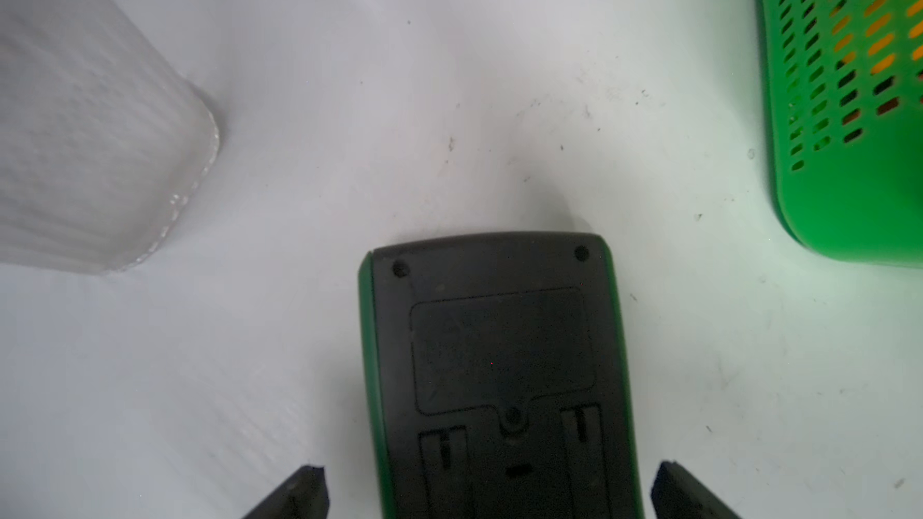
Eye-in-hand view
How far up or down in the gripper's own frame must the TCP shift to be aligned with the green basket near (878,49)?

up: 10.1 centimeters

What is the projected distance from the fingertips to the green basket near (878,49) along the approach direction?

~8.5 centimeters

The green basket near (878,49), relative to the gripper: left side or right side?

right

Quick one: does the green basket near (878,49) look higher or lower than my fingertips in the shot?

higher

